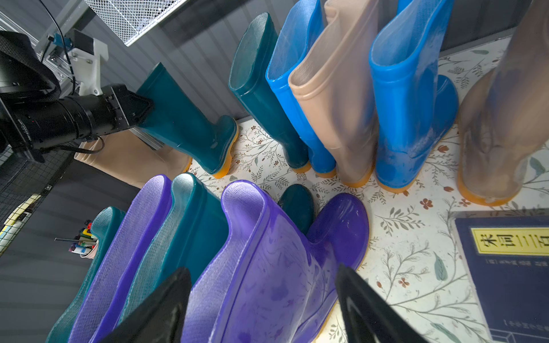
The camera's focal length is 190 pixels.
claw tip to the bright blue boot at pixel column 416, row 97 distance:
19.9 centimeters
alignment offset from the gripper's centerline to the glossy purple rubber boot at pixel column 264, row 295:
Left by 0.2 centimeters / down by 6.0 centimeters
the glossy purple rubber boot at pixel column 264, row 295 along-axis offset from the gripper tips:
2.9 centimeters
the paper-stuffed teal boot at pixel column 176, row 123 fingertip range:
43.2 centimeters
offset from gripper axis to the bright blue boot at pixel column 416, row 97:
Right by 13.9 centimeters / up by 6.3 centimeters
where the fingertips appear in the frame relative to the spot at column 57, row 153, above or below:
Below
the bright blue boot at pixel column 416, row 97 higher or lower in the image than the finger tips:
Higher
